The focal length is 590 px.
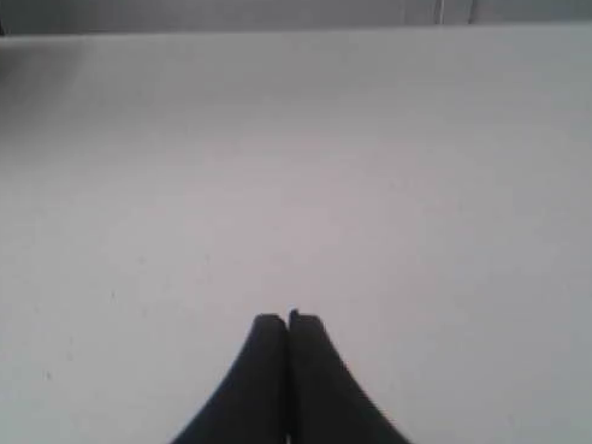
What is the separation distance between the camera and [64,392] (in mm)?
304

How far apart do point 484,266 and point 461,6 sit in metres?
0.86

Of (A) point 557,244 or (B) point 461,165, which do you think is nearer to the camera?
(A) point 557,244

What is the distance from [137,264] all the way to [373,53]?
1.266 feet

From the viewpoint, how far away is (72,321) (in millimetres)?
341

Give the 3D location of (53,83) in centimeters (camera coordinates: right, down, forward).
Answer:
(-24.4, -13.9, 58.9)

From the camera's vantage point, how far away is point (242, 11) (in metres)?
1.09

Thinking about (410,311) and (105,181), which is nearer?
(410,311)

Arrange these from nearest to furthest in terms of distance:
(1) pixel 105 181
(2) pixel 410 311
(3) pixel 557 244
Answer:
(2) pixel 410 311, (3) pixel 557 244, (1) pixel 105 181

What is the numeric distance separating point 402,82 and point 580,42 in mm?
225

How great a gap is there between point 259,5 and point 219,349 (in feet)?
2.95

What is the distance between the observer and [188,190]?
443 mm

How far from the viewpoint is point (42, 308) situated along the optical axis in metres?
0.35

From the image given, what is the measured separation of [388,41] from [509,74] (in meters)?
0.14

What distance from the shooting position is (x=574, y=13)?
112.2cm

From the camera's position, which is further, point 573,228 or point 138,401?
point 573,228

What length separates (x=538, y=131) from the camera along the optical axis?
1.677 feet

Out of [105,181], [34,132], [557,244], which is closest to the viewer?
[557,244]

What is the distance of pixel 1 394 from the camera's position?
30.3 cm

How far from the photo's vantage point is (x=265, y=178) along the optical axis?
456 millimetres

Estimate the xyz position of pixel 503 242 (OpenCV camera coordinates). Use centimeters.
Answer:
(13.6, 1.3, 39.5)

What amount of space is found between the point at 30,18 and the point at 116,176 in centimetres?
82.0

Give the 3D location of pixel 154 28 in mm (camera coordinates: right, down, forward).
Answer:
(-270, -370, 1114)
